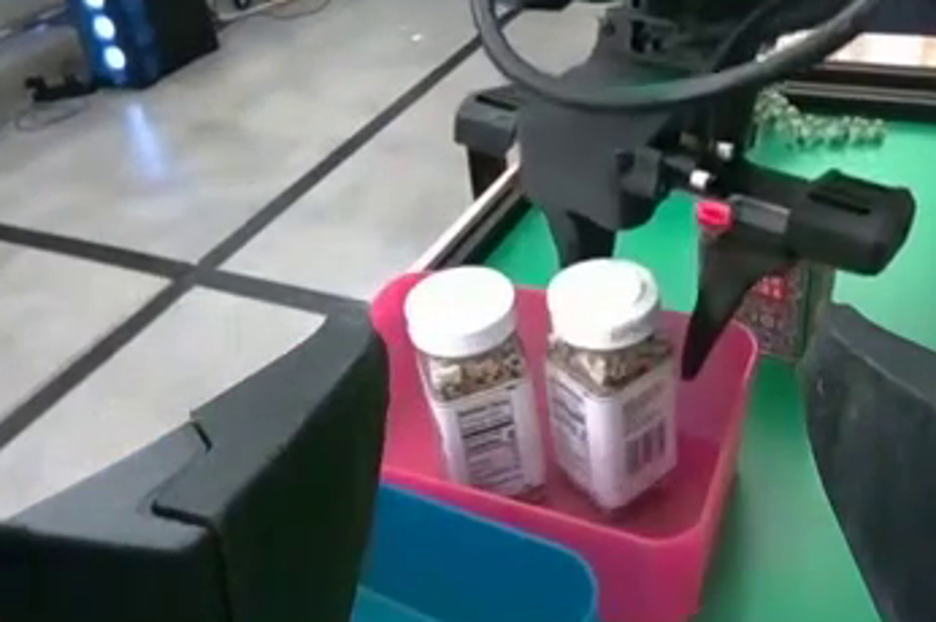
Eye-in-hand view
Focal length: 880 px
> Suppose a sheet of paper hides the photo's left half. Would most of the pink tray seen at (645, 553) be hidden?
no
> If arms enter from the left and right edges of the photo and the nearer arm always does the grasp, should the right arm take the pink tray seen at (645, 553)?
yes
